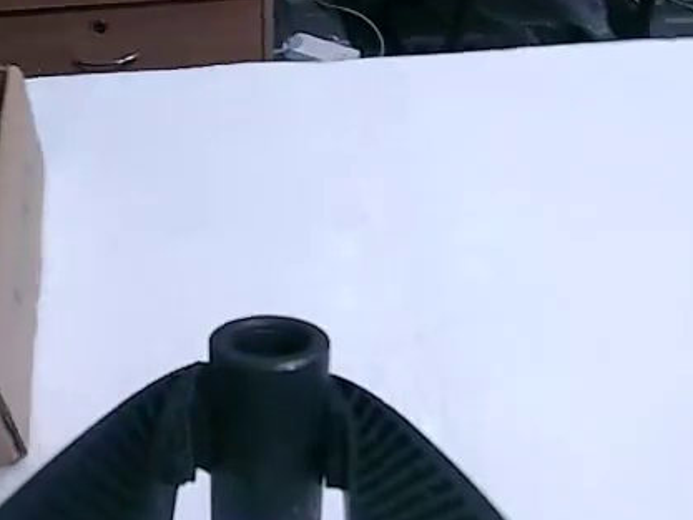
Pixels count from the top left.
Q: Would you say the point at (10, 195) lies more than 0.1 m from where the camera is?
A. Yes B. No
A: A.
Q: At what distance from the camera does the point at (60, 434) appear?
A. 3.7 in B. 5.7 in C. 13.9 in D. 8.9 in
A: D.
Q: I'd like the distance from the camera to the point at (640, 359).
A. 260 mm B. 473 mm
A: A.
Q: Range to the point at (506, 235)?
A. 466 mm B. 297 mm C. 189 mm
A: B.
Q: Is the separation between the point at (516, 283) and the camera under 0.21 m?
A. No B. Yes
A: A.
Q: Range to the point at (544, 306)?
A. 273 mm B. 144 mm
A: A.
